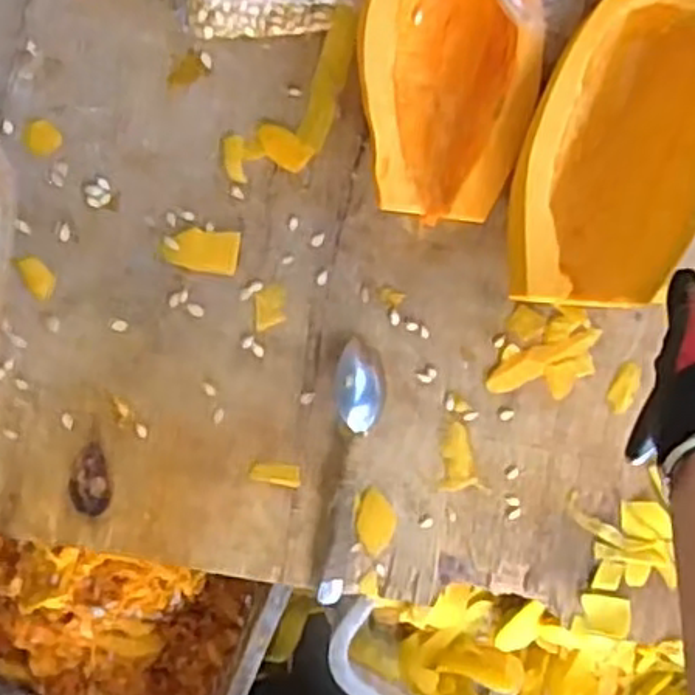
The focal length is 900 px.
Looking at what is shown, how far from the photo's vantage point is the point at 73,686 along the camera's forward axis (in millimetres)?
919

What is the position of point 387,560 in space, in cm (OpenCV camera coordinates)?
(3.2, 16.9, 72.1)

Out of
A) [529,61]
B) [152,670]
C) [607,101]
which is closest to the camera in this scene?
[529,61]

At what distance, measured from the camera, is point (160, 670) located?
3.005 feet

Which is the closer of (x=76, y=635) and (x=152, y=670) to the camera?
(x=76, y=635)

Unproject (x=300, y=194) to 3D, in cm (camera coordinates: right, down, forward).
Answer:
(-3.6, -11.7, 68.7)

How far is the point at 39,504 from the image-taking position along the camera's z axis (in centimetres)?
69.6

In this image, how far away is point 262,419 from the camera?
2.295 feet

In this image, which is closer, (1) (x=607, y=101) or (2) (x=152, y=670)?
(1) (x=607, y=101)

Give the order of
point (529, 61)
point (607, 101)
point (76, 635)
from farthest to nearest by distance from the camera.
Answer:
point (76, 635), point (607, 101), point (529, 61)

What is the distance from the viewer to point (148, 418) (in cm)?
69.0

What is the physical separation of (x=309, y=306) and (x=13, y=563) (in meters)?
0.371

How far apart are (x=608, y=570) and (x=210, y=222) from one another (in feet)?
1.413

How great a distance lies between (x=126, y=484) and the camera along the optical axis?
0.694 meters

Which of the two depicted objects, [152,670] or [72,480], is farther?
[152,670]

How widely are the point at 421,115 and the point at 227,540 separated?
1.177ft

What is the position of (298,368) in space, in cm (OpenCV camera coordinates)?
(-3.8, 1.6, 69.9)

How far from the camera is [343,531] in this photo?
704 millimetres

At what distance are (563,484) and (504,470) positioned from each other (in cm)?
5.2

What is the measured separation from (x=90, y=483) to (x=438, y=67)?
1.349 ft

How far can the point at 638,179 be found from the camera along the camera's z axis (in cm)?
67.8

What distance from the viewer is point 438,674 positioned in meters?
0.833

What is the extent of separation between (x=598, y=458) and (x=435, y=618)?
8.12 inches
